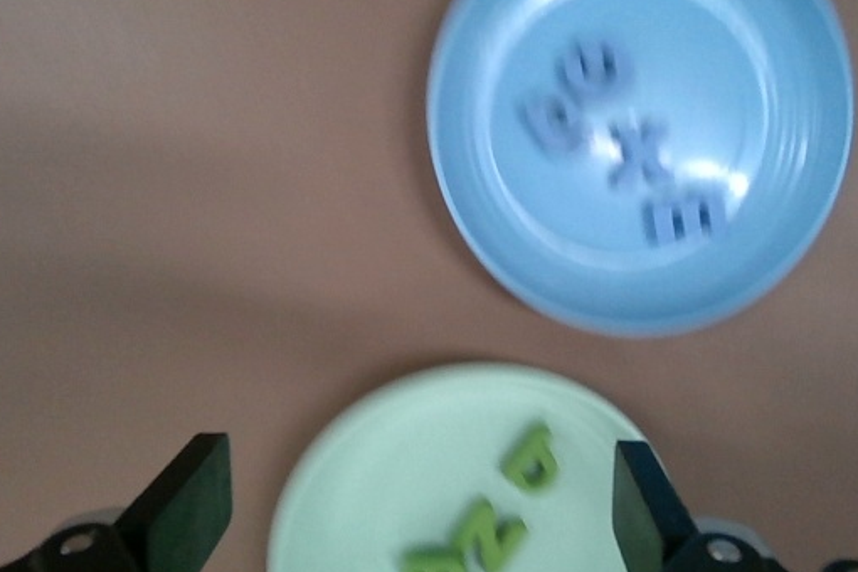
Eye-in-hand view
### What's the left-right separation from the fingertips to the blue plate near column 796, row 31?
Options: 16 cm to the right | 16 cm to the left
16 cm to the right

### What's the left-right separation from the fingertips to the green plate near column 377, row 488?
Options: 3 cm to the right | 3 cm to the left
3 cm to the left

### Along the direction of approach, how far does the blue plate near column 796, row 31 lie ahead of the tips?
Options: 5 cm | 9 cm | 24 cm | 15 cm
15 cm

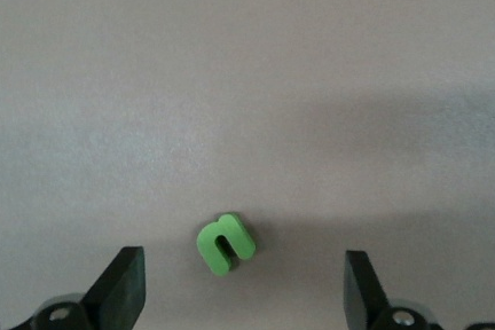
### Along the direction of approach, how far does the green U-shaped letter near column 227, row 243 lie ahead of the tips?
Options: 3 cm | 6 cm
6 cm

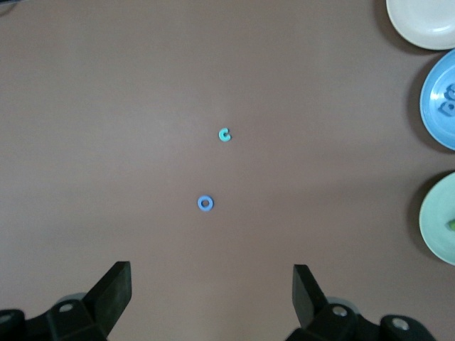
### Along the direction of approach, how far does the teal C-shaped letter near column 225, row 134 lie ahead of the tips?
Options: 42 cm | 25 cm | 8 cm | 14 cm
42 cm

